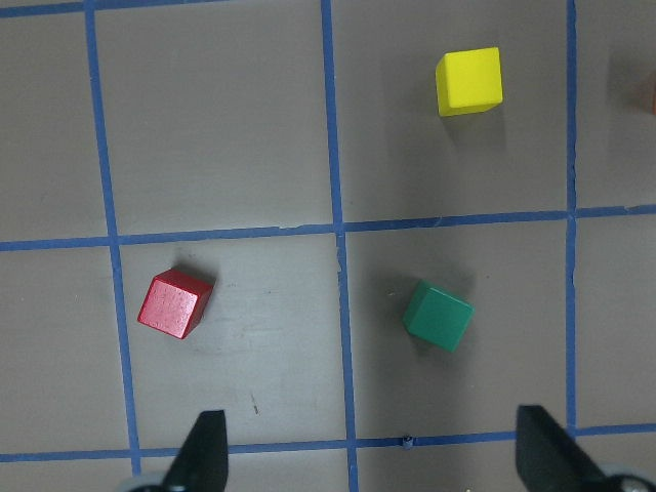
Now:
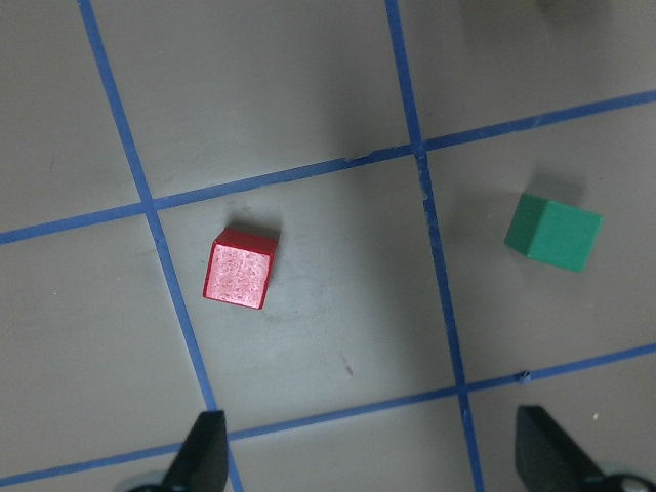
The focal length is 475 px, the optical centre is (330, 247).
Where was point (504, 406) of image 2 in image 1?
[387, 466]
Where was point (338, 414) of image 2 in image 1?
[241, 448]
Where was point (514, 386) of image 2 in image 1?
[397, 449]
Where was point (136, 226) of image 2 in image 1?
[100, 255]
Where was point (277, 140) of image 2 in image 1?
[225, 204]
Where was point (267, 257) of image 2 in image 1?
[195, 296]
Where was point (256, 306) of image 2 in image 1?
[180, 336]
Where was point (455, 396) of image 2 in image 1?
[345, 449]
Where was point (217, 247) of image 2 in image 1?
[156, 282]
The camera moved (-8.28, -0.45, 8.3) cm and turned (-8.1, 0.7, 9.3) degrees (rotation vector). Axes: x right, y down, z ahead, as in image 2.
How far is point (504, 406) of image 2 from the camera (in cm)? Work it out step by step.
Match in image 1: (387, 466)
Lens distortion: small
With the camera's turn undone = (387, 466) rotated by (8.1, -0.7, -9.3) degrees = (406, 378)
Shift in x = 406 - 504 = -98 px
Pixels from centre = 406 - 330 = 76 px
Depth = (focal length * move right - pixels from centre * move ahead) / shift = (475 * (-8.28) - 76 * 8.3) / (-98) = (-3933 - 630.8) / (-98) = -4563.8 / (-98) = 46.6 cm
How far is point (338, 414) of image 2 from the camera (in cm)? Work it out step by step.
Match in image 1: (241, 448)
Lens distortion: small
With the camera's turn undone = (241, 448) rotated by (8.1, -0.7, -9.3) degrees = (266, 385)
Shift in x = 266 - 338 = -72 px
Pixels from centre = 266 - 330 = -64 px
Depth = (focal length * move right - pixels from centre * move ahead) / shift = (475 * (-8.28) - (-64) * 8.3) / (-72) = (-3933 - (-531.2)) / (-72) = -3401.8 / (-72) = 47.2 cm
